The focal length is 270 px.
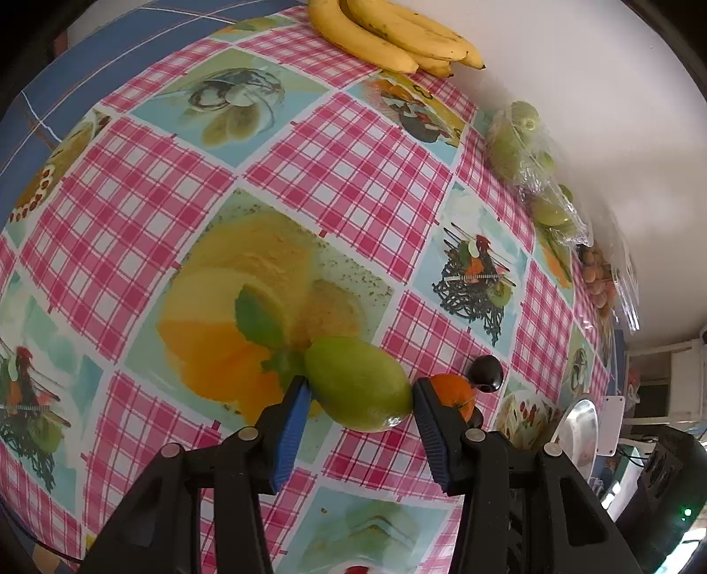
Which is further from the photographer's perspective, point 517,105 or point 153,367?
point 517,105

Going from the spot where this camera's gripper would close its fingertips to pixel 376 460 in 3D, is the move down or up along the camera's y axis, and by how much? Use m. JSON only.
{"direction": "down", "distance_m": 0.053}

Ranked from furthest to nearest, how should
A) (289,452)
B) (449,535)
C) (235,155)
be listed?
(449,535), (235,155), (289,452)

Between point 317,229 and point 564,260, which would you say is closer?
point 317,229

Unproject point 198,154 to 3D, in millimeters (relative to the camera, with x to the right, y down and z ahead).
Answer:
(-95, -93, 121)

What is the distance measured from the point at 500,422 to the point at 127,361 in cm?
26.0

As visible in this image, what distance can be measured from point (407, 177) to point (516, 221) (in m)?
0.14

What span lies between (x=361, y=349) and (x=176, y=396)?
92 mm

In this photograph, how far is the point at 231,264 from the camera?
125 millimetres

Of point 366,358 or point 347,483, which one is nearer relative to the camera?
point 366,358

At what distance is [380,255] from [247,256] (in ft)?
0.26

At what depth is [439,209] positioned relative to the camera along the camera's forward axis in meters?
0.19

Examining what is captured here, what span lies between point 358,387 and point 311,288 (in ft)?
0.20

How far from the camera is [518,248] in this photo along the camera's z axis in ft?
0.75

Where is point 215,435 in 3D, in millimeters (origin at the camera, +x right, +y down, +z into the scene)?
(-70, 61, 109)

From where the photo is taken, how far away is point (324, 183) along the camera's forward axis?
0.15m

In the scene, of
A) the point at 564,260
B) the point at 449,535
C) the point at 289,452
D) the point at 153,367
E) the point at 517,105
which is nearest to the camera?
the point at 289,452

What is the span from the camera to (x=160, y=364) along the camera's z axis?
103 millimetres

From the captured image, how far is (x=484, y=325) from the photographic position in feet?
0.63

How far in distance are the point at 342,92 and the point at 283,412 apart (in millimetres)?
231

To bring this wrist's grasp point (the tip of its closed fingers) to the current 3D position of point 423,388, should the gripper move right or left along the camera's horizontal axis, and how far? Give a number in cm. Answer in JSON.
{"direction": "right", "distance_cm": 2.6}

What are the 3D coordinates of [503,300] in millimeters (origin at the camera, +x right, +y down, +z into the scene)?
(123, -9, 208)

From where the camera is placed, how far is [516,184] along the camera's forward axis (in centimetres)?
22.9

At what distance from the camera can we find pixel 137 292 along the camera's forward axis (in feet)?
0.33

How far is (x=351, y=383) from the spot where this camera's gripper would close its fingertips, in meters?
0.03

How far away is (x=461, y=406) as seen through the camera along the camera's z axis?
0.14 m

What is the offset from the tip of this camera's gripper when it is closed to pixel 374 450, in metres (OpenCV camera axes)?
(0.010, 0.046, 0.012)
